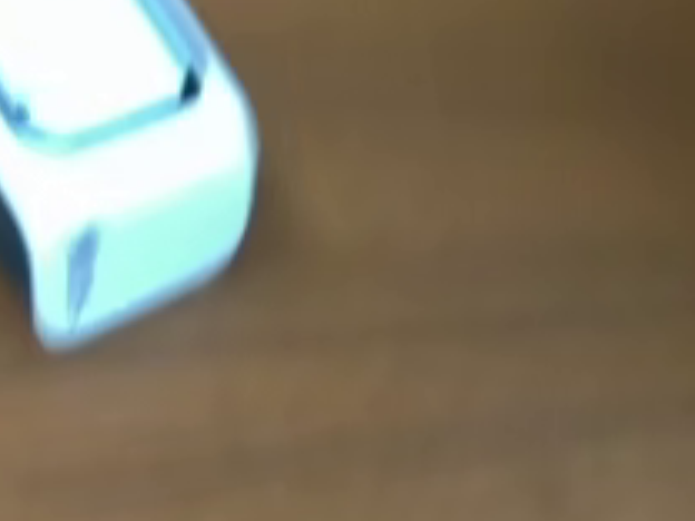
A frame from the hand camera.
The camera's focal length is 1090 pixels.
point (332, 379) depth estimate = 0.380m
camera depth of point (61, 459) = 0.328m
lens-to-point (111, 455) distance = 0.334m
